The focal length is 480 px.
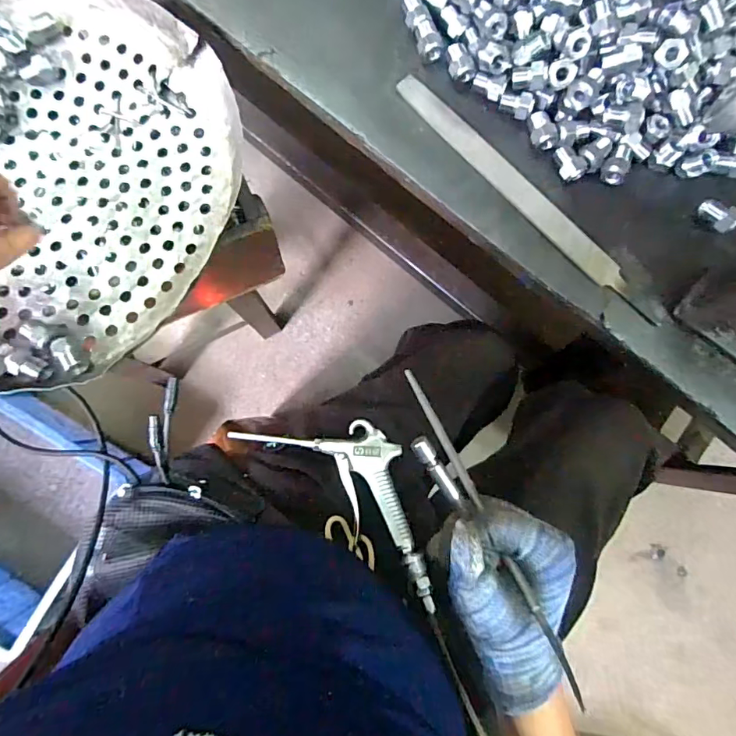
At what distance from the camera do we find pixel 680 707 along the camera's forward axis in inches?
36.50

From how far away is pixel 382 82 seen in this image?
415 millimetres

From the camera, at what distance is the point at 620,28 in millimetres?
366

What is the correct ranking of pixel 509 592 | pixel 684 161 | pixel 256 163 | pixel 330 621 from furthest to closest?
pixel 256 163, pixel 684 161, pixel 330 621, pixel 509 592

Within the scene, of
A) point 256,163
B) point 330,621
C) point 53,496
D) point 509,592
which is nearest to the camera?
point 509,592

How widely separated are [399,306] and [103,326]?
0.638 metres

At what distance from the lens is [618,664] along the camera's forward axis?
949 millimetres

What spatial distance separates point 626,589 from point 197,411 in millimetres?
895

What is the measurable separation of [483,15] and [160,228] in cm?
34.1

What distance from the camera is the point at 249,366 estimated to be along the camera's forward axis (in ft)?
3.157

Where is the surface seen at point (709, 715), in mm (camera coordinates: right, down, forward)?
(641, 644, 937)

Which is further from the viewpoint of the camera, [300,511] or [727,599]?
[727,599]

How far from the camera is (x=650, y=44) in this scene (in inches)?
14.29

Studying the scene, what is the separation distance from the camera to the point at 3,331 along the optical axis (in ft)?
1.364

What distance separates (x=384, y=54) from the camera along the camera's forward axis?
0.417m

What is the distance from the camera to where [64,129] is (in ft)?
1.500

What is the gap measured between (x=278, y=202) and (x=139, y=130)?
550 millimetres

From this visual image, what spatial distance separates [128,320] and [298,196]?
658 mm

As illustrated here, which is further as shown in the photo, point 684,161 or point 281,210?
point 281,210

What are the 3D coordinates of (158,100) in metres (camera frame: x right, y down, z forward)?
(-0.202, -0.261, 0.448)

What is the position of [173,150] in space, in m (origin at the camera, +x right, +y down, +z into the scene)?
(-0.186, -0.210, 0.447)

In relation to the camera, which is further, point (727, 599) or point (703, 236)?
point (727, 599)
